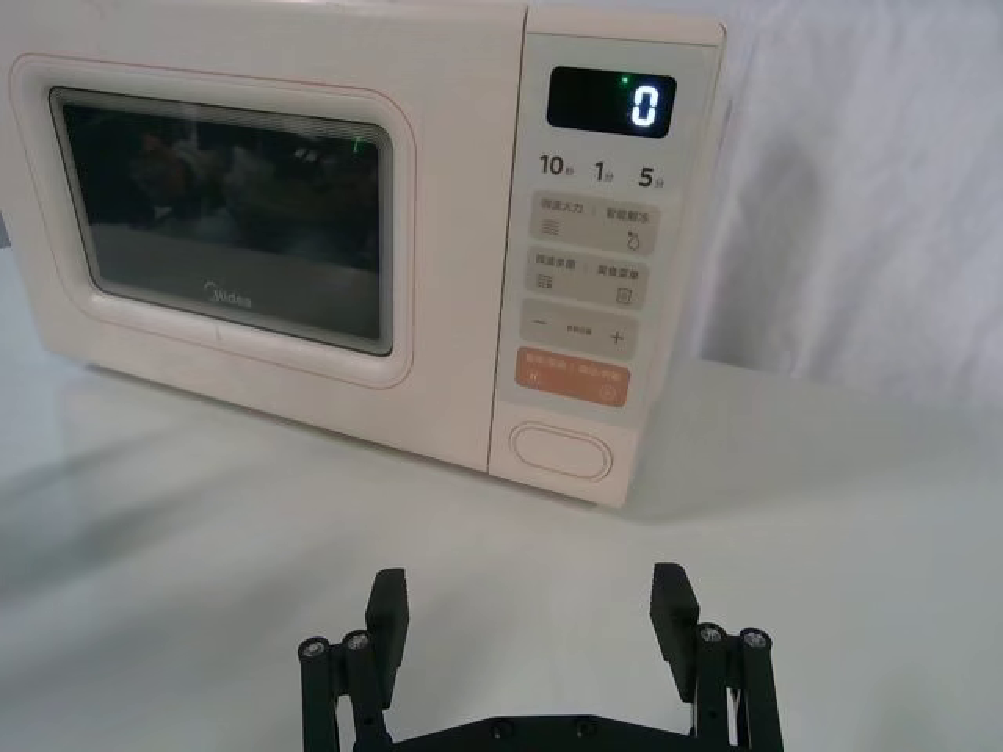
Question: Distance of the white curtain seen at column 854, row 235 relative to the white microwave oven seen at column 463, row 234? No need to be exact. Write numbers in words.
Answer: four hundred twenty-six millimetres

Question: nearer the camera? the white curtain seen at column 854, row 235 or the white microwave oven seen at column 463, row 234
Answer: the white microwave oven

